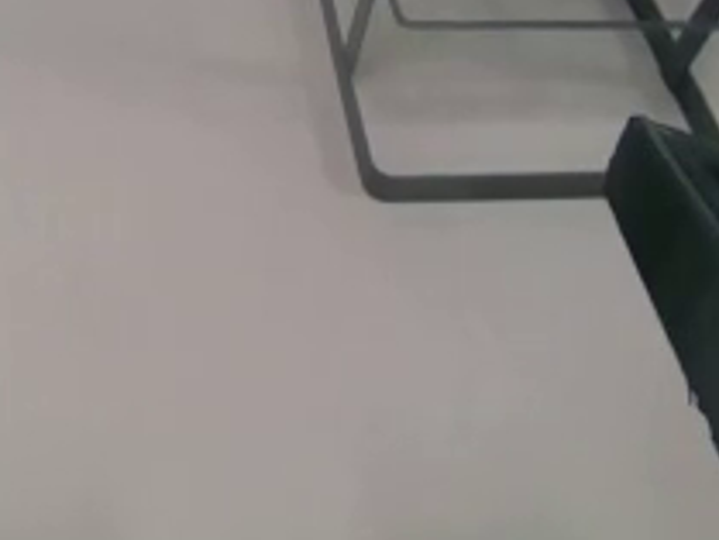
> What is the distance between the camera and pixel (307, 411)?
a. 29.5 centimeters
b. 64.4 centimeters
a.
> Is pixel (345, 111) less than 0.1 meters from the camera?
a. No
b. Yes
a.
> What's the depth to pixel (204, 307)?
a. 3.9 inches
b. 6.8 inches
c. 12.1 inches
c.
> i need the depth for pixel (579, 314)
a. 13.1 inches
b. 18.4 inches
a.
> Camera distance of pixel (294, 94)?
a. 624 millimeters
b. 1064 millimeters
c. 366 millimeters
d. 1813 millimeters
c.
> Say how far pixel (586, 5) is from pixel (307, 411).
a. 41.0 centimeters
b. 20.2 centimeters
b.
